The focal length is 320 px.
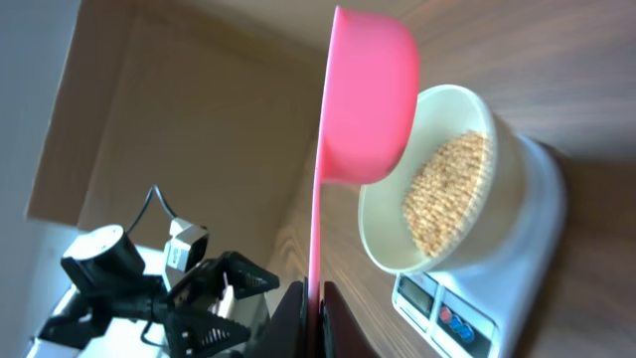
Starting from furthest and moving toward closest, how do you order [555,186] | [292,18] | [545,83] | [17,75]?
[17,75] → [292,18] → [545,83] → [555,186]

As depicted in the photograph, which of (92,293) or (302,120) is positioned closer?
(92,293)

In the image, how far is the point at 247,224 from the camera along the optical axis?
3.503 ft

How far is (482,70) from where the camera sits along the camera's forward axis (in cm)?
38.8

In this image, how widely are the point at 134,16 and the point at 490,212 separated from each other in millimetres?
1008

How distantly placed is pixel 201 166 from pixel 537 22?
88.8cm

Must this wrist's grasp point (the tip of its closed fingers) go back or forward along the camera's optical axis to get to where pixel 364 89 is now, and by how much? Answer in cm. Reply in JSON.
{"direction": "forward", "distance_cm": 2.3}

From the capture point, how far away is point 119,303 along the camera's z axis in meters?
0.382

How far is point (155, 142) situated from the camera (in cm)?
94.8

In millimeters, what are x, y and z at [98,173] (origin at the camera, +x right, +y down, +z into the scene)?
(-630, -15, 933)

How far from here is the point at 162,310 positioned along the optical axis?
1.129ft

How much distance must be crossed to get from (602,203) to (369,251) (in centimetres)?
18.2

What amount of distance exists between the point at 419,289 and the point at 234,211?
79.5 cm

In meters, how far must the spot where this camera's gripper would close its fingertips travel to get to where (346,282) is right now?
0.474

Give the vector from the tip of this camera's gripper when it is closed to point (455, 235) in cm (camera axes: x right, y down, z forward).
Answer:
(9.4, 0.3, 11.9)

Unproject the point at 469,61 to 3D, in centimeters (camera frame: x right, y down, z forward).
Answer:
(20.1, -15.2, 41.6)

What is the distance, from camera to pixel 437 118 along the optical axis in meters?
0.317

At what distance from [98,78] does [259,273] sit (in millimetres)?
806

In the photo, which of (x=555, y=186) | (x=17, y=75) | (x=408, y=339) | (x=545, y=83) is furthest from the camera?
(x=17, y=75)

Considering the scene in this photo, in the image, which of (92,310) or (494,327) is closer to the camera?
(494,327)

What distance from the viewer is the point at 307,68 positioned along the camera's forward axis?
1004 millimetres

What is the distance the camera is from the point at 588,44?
273 millimetres

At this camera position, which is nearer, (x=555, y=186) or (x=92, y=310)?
(x=555, y=186)

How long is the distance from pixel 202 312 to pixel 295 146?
2.502 feet

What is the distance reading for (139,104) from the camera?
91.8 centimetres

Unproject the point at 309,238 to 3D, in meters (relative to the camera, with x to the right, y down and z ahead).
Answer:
(-0.012, 0.144, 0.782)

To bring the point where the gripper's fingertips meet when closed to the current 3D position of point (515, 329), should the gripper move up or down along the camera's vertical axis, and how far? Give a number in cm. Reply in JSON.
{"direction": "down", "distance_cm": 8.2}
